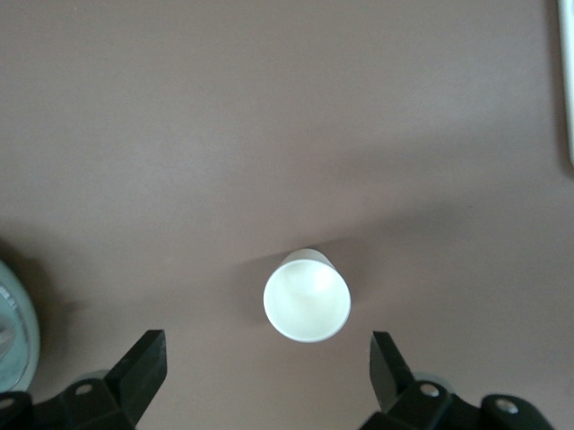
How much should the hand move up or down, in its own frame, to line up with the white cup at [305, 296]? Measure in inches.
1.7 inches down
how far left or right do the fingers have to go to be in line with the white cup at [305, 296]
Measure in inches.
1.1 inches to the right
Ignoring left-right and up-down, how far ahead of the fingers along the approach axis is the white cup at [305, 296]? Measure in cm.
22.0 centimeters
